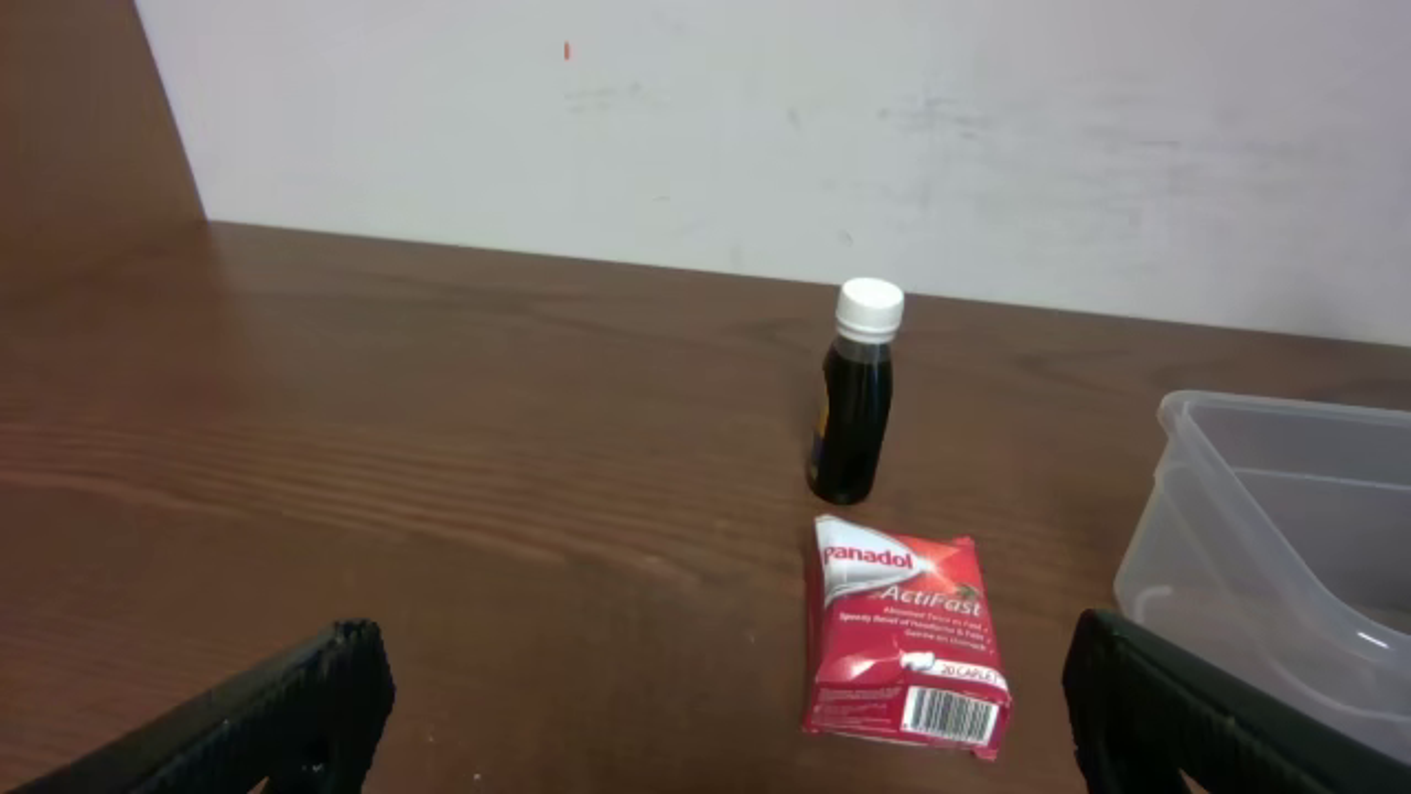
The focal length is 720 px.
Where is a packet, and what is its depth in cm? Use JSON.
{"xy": [909, 684], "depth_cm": 24.9}
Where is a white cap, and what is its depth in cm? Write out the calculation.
Pixel: (869, 298)
Endpoints: (836, 310), (902, 310)
Span in the image = 902 - 836 = 66 px
True span ~ 2.9 cm
Depth = focal length * true span / span in the image = 720 * 2.9 / 66 = 31.6 cm
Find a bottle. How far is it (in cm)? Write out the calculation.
Pixel: (849, 431)
Endpoints: (826, 387), (889, 396)
Span in the image = sqrt((889 - 826)**2 + (396 - 387)**2) = 64 px
True span ~ 3.0 cm
Depth = focal length * true span / span in the image = 720 * 3.0 / 64 = 33.8 cm
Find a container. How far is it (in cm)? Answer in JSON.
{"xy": [1266, 565], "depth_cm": 22.2}
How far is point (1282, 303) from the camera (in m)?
0.540
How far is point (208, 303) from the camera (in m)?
0.527
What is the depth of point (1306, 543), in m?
0.298
